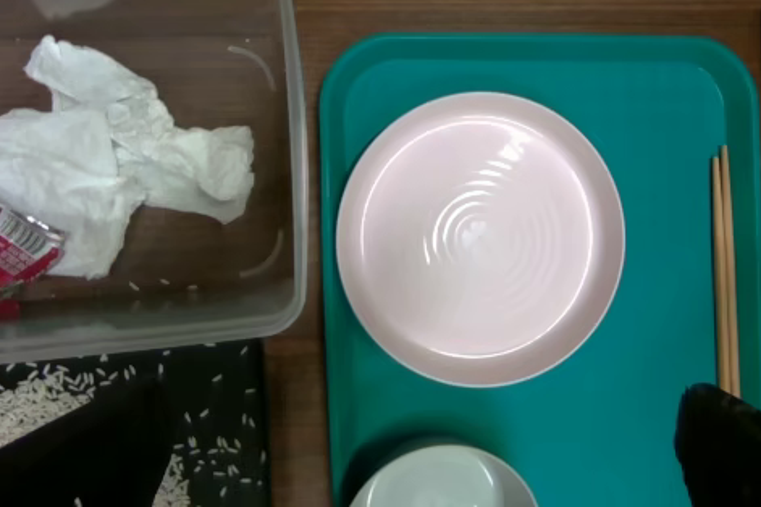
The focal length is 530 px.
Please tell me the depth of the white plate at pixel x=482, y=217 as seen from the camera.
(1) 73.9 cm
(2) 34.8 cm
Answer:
(2)
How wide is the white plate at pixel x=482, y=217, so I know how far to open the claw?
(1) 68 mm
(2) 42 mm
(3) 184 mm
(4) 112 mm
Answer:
(3)
